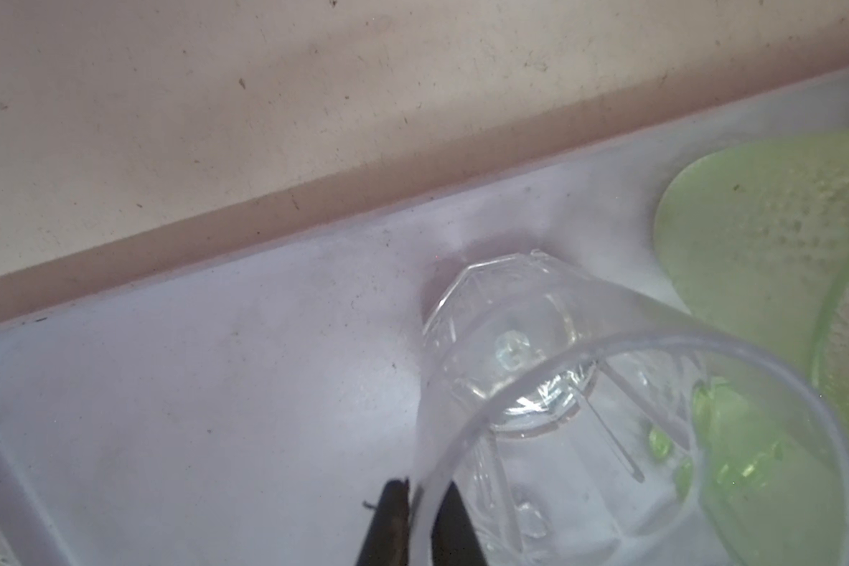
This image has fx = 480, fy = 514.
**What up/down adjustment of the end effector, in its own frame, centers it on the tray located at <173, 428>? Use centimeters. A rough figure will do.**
down 5 cm

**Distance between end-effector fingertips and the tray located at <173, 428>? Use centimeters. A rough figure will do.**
12 cm

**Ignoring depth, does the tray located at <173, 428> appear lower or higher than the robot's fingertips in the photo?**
higher

